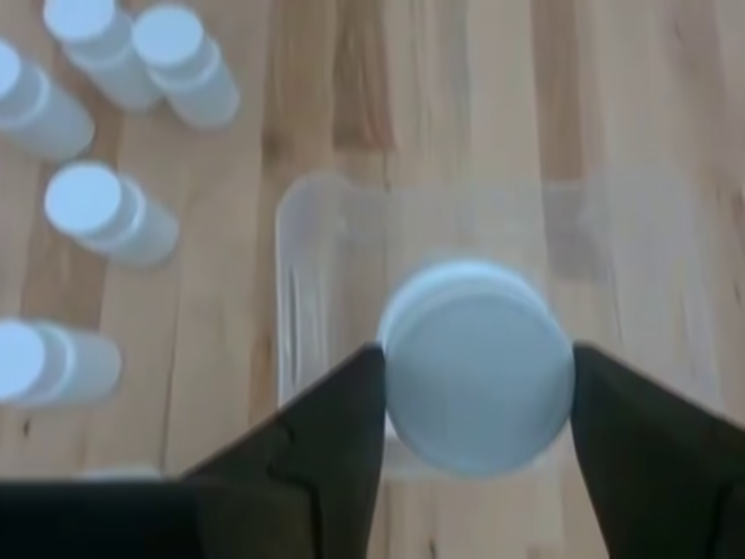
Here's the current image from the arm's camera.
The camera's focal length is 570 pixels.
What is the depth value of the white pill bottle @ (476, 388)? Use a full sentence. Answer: In camera coordinates, the white pill bottle @ (476, 388) has a depth of 10 cm.
